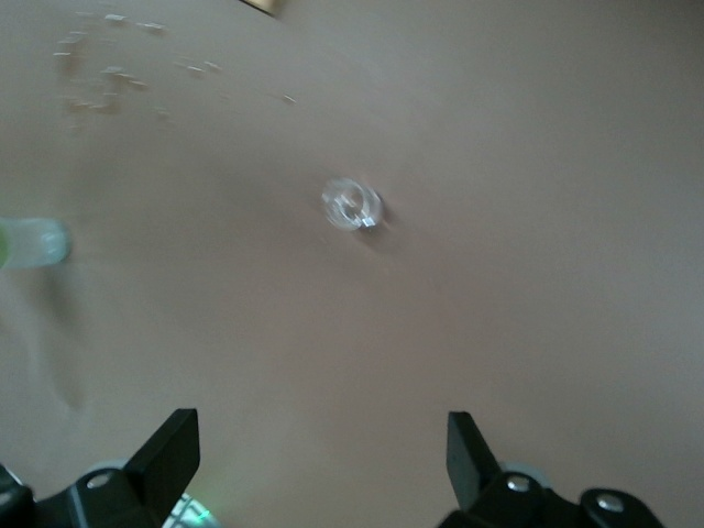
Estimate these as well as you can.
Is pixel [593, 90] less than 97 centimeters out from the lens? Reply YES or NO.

YES

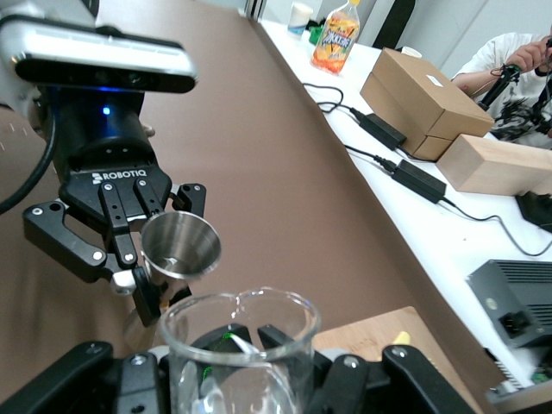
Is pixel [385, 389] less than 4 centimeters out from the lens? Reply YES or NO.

NO

